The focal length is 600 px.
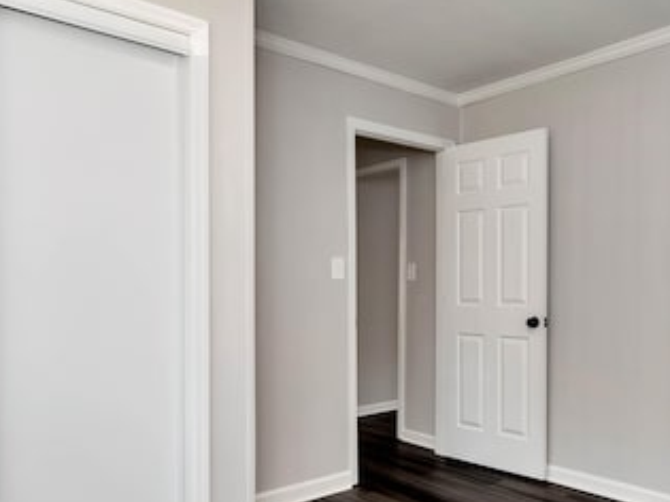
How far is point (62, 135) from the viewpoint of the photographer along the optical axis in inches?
86.1

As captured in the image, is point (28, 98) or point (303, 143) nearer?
point (28, 98)

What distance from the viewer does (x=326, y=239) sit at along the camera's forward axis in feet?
11.3

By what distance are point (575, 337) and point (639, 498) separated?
917 mm

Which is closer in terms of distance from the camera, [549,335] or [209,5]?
[209,5]

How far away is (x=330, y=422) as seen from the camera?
3391 mm

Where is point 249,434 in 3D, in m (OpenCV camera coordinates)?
(-0.32, 0.74, 2.43)

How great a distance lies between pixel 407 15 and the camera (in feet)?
9.65

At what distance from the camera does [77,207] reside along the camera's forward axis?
7.20 feet

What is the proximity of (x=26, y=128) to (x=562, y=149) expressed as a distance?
8.76 ft

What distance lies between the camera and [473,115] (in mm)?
4022

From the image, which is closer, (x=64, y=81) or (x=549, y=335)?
(x=64, y=81)

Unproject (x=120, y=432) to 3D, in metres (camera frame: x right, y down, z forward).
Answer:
(-0.74, 0.65, 2.24)

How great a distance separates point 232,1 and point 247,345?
1363mm

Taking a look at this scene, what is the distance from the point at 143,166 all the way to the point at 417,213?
93.3 inches

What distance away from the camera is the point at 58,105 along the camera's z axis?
2.18m

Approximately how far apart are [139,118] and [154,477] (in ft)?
4.34

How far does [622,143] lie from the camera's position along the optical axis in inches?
122

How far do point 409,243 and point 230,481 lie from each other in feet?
7.85

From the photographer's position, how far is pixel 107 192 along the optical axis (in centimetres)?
225

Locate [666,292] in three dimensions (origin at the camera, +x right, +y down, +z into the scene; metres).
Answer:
(1.72, 0.21, 2.85)
